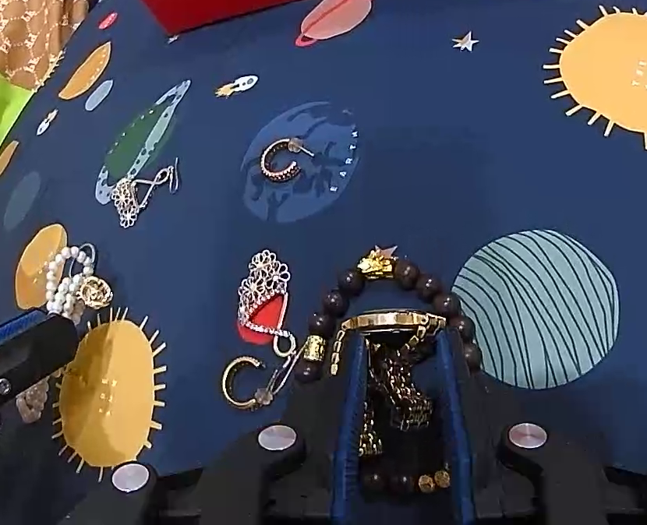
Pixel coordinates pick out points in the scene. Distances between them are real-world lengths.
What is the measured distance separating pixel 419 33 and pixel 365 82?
0.03 meters

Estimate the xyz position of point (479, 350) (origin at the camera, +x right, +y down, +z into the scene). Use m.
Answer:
(0.043, 0.025, 0.127)

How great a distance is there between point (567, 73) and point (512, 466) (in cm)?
13.9

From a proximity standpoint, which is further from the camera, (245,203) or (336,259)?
(245,203)

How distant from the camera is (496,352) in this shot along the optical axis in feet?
0.41

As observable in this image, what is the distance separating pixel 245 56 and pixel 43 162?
157mm

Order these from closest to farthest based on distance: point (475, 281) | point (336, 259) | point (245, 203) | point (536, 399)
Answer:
1. point (536, 399)
2. point (475, 281)
3. point (336, 259)
4. point (245, 203)

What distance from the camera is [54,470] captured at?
0.17m

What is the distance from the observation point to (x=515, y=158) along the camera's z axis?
14.4 centimetres

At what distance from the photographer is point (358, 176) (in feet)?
0.55

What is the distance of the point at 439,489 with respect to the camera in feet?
0.38

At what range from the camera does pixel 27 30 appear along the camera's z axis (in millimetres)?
398

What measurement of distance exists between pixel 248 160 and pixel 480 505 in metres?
0.16

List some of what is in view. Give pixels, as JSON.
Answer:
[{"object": "dark bead bracelet", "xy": [408, 275]}]

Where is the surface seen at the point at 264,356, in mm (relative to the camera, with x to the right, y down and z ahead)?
(-19, 30, 154)

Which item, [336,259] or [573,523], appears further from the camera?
[336,259]

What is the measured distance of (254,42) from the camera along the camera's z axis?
0.735ft

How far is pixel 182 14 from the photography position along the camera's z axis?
0.805 ft
